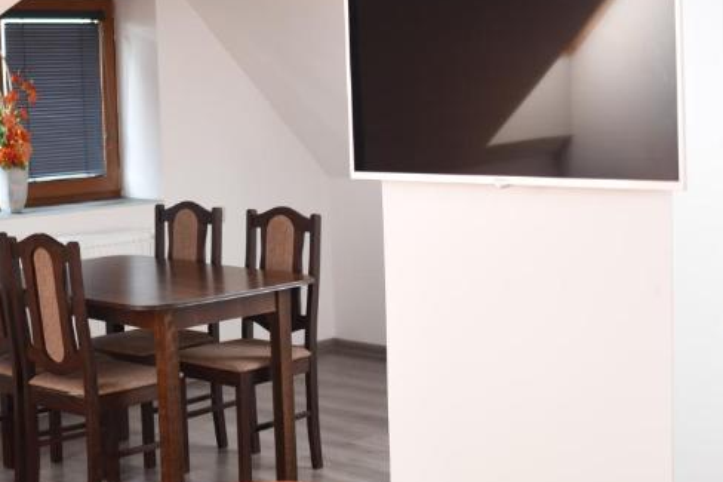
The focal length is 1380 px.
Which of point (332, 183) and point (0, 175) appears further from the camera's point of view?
point (332, 183)

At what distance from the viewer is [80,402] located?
192 inches

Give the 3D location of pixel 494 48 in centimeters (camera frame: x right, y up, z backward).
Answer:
(39, 57, -408)

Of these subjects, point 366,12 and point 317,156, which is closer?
point 366,12

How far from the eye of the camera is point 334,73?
6.83m

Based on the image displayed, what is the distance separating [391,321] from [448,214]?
17.7 inches

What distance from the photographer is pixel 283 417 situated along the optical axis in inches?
199

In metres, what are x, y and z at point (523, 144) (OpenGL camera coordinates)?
(0.47, 0.28, -4.05)

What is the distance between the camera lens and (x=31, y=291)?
4935 millimetres

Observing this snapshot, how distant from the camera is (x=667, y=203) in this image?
150 inches

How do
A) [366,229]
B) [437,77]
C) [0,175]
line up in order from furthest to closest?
[366,229] → [0,175] → [437,77]

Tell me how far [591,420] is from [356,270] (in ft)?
12.0

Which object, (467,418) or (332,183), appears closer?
(467,418)

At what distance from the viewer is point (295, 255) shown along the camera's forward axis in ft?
18.4

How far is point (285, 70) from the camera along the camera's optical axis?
23.3ft

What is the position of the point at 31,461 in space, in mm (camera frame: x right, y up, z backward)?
(-1217, -814, -5067)

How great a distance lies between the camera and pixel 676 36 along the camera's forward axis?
3.66 metres

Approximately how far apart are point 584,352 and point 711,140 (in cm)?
71

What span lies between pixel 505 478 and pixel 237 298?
4.04 ft

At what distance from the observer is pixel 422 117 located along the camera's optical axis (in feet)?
14.2

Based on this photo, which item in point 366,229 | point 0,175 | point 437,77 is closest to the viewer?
point 437,77

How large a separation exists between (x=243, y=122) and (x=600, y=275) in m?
3.72

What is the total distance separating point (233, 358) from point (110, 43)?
239 centimetres
